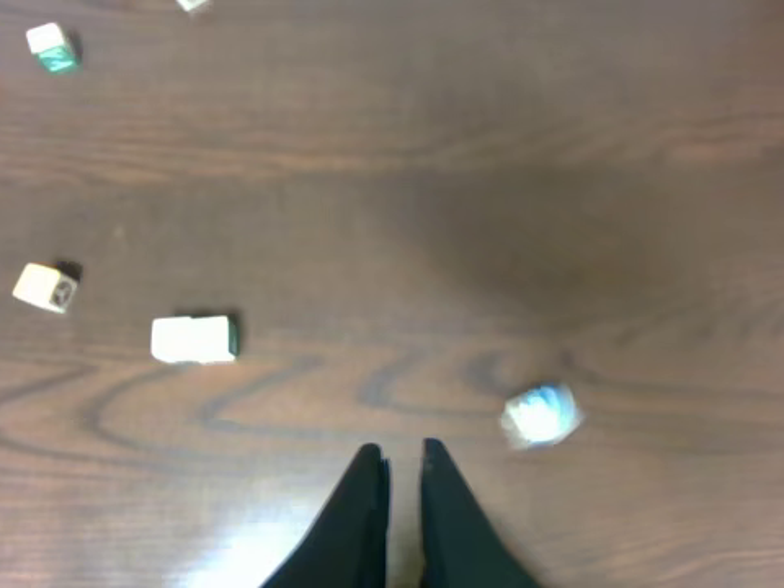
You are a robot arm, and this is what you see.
Q1. My fingers vs the whitish block at [191, 340]: how far apart, left to right?
Options: right 0.164 meters | left 0.164 meters
A1. left 0.164 meters

